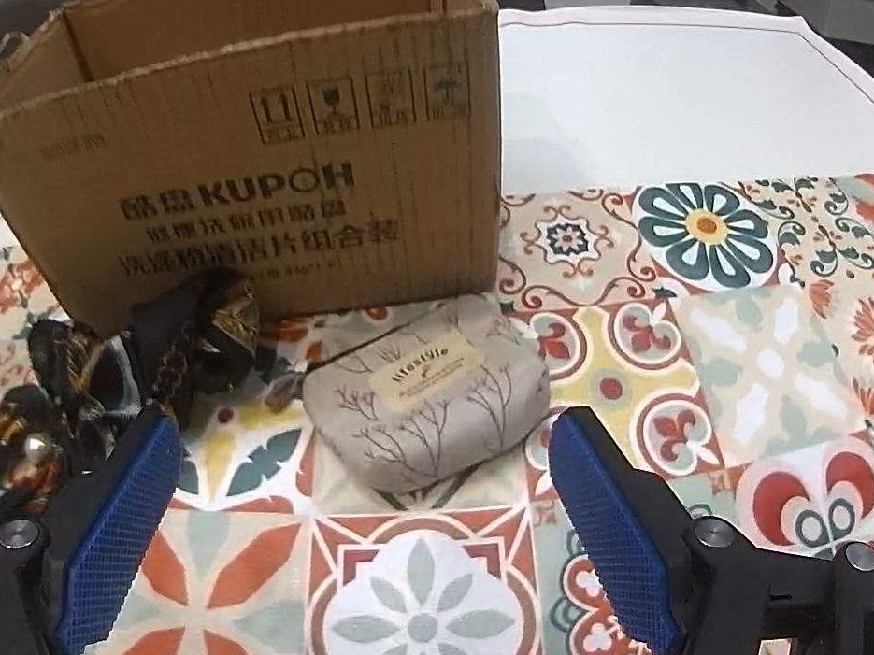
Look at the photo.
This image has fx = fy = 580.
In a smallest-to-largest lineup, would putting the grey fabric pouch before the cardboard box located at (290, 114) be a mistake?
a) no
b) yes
a)

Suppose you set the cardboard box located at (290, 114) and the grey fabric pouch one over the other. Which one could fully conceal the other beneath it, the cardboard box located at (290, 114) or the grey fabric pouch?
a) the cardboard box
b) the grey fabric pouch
a)

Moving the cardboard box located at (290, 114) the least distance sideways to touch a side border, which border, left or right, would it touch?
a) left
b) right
a)

